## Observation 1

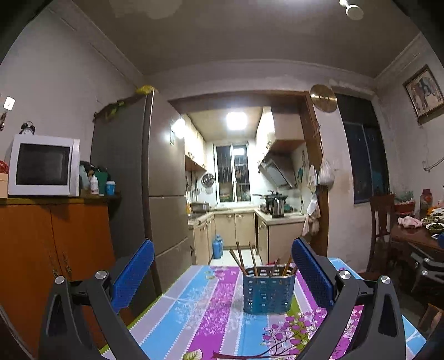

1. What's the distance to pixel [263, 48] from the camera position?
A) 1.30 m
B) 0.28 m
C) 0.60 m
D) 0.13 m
A
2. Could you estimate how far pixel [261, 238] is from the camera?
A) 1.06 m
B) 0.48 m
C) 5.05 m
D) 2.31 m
D
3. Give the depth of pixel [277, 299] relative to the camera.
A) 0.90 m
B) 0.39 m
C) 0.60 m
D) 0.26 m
B
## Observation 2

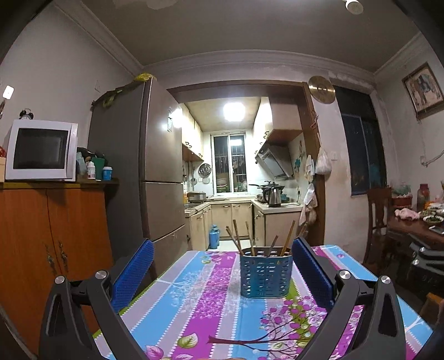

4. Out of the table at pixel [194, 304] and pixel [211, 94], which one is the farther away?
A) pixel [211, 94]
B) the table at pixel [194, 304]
A
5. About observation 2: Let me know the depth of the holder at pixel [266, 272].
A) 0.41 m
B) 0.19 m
A
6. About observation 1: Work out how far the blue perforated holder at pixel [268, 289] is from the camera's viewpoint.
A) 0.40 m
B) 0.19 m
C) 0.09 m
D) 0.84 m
A
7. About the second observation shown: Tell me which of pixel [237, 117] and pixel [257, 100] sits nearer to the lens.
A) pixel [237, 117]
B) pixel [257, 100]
B
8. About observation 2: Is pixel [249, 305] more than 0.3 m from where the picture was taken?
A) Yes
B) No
A
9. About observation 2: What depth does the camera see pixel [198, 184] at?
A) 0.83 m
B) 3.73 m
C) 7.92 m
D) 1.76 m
B
